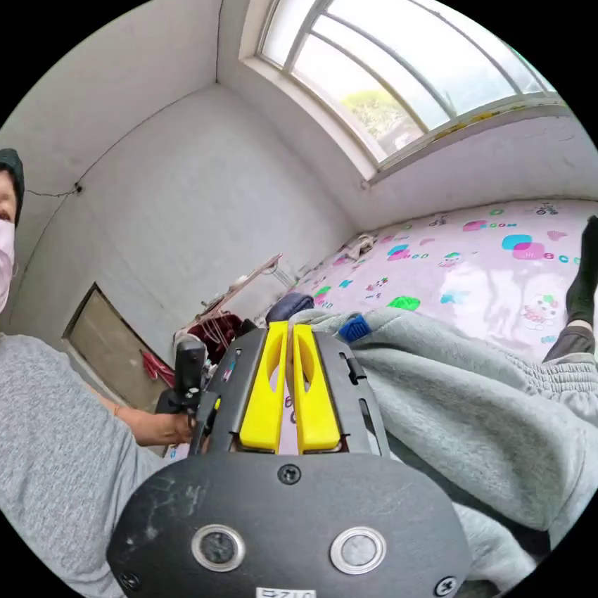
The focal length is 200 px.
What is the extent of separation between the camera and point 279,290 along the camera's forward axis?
5.270 ft

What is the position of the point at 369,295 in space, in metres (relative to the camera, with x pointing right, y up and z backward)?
(0.287, 0.016, -0.780)

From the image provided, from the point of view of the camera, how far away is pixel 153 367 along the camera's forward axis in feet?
4.102

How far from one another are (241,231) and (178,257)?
51.8cm

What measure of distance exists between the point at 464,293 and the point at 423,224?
2.420ft

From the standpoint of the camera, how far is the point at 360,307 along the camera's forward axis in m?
0.751

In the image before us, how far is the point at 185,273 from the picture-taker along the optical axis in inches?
52.44

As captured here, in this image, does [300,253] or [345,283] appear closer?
[345,283]

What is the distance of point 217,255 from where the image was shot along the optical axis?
140.0 centimetres

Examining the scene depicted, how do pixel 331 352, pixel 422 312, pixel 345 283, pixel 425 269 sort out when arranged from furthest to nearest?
pixel 345 283, pixel 425 269, pixel 422 312, pixel 331 352

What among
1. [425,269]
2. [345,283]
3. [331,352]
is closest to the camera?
[331,352]

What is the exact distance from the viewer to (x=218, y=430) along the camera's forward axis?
0.053 meters

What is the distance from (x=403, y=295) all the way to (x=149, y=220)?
5.506ft

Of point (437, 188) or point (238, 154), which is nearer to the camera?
point (437, 188)

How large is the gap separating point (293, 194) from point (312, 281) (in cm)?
75.2

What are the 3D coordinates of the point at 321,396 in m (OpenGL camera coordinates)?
(0.009, -0.036, -0.069)

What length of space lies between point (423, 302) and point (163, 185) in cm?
177.7

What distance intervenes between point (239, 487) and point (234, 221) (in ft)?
5.203

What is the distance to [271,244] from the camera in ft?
5.030

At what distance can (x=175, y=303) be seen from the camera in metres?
1.329

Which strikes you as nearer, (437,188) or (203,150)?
(437,188)

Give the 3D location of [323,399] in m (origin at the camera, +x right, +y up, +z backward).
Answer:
(0.010, -0.037, -0.068)

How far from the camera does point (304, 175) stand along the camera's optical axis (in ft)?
5.024
